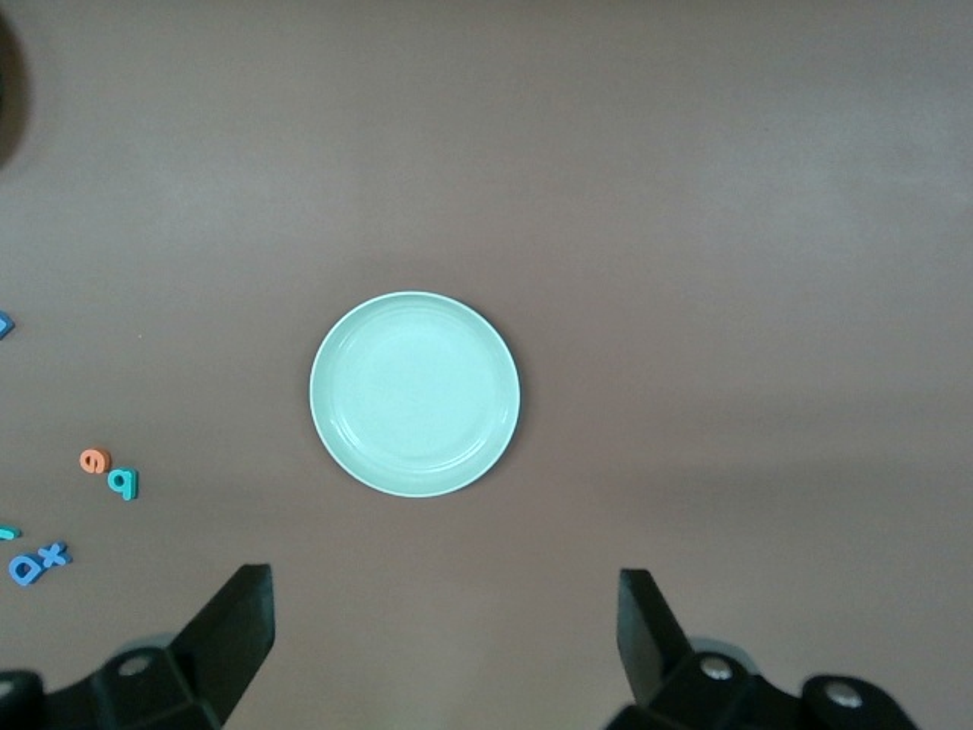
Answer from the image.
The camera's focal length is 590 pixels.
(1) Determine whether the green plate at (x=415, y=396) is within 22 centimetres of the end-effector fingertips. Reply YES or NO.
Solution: NO
